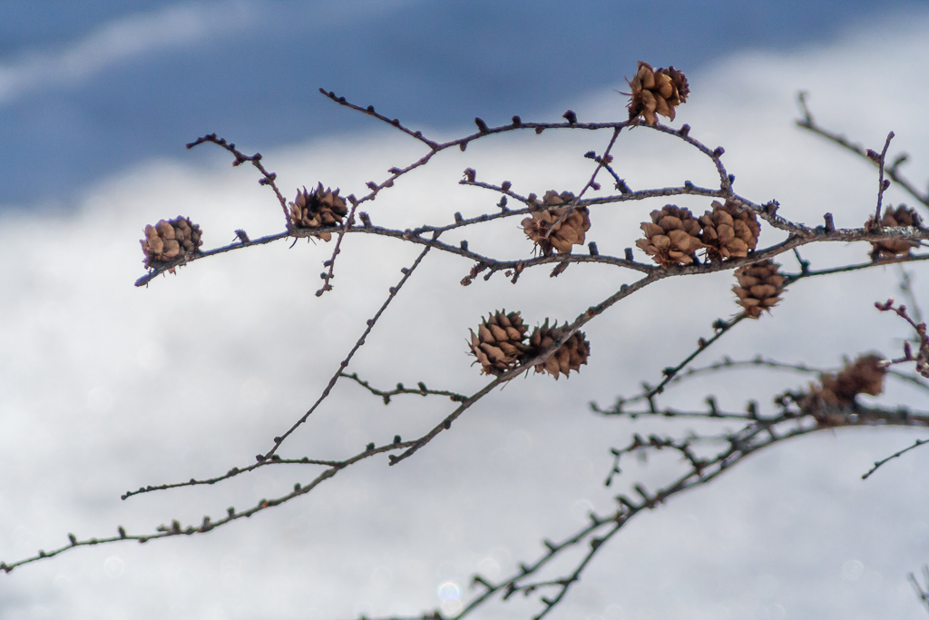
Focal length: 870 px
The cluster of pine cones located at 516,350 — real length? A rough figure will do.
=> 47 millimetres.
